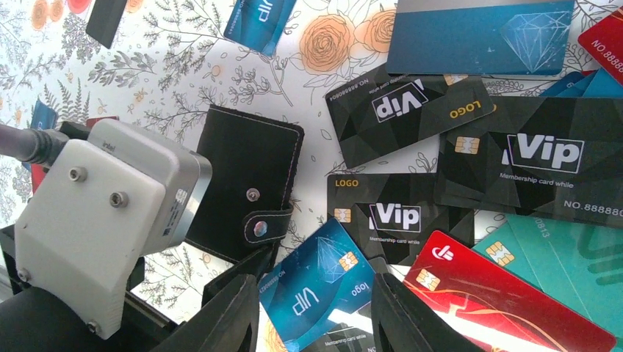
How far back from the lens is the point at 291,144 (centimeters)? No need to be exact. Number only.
21
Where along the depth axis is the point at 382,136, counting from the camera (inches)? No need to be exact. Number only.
7
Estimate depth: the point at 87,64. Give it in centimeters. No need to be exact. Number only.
34
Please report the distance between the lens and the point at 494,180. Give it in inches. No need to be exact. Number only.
6
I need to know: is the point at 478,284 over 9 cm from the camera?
Yes
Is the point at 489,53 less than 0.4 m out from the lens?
Yes
